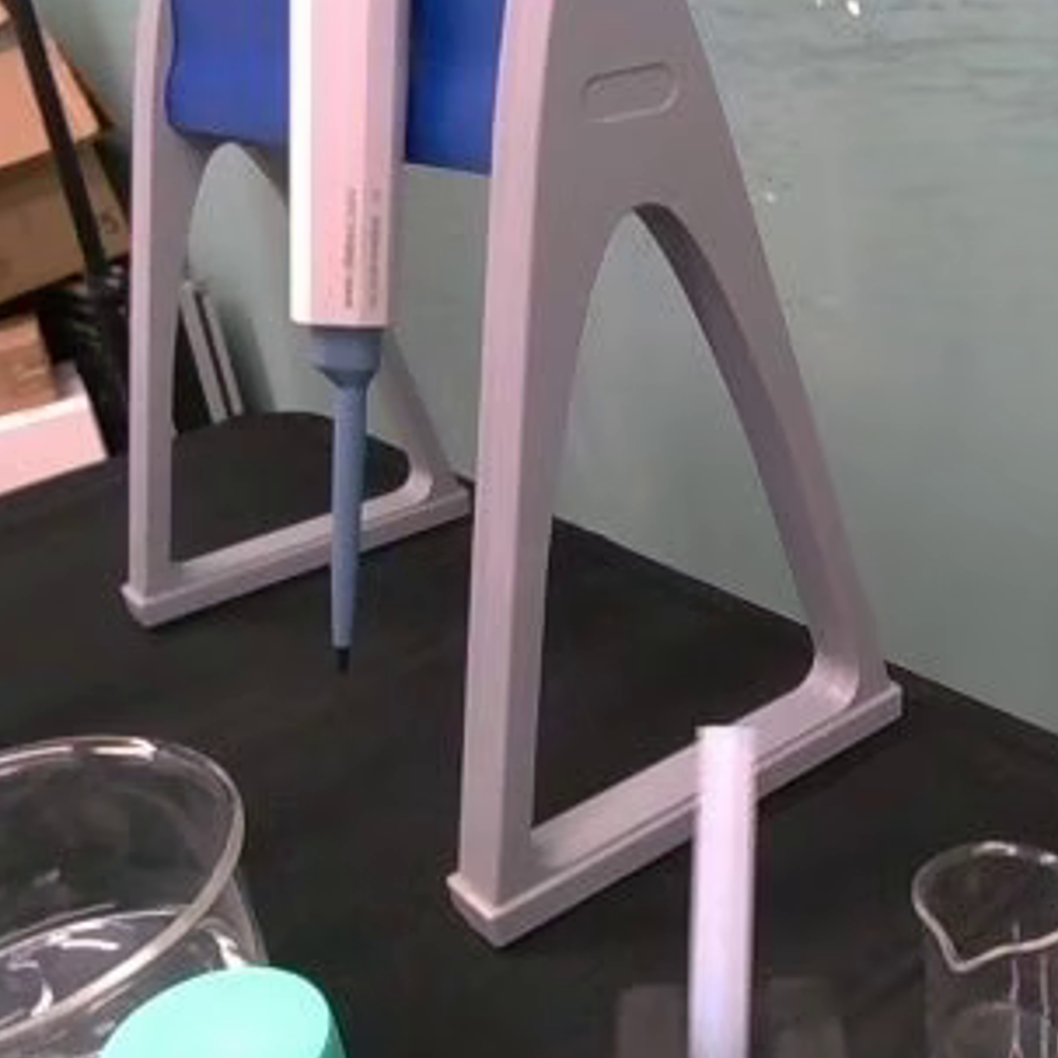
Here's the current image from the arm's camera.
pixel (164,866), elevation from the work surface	9.6 centimetres.
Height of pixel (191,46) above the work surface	23.0 centimetres.
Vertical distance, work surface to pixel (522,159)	20.8 centimetres.
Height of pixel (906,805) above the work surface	0.0 centimetres.
